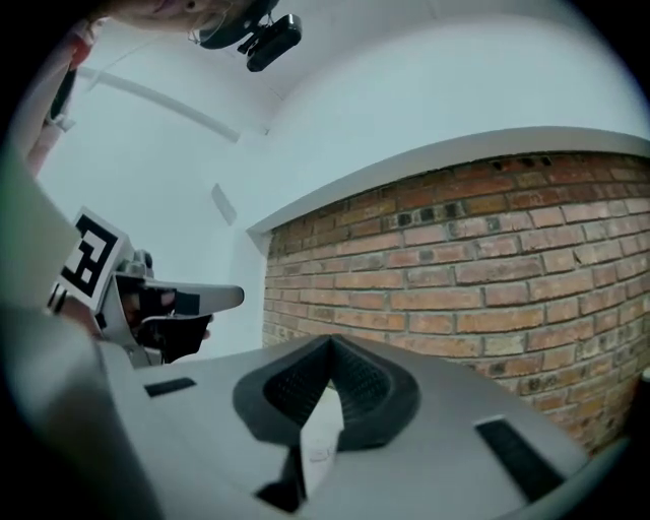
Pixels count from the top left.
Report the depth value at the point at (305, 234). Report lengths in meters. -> It's 0.681 m away.
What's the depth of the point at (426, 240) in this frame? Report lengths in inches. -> That's 14.7 in.
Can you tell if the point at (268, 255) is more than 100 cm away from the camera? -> No.
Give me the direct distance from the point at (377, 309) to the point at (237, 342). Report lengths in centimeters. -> Best guess: 69.4 cm.
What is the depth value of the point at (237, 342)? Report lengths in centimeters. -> 64.1 cm.
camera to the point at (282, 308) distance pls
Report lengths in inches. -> The camera is 26.5 in from the point at (282, 308).
